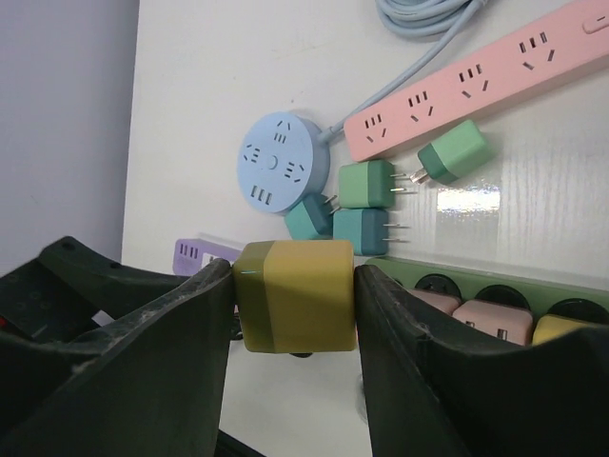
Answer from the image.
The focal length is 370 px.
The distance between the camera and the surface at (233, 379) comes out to 18.1 inches.
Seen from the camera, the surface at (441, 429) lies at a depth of 2.6 inches.
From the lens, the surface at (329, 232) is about 14.3 inches away.
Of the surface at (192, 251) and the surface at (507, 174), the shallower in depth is the surface at (507, 174).
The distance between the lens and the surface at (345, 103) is 14.8 inches.
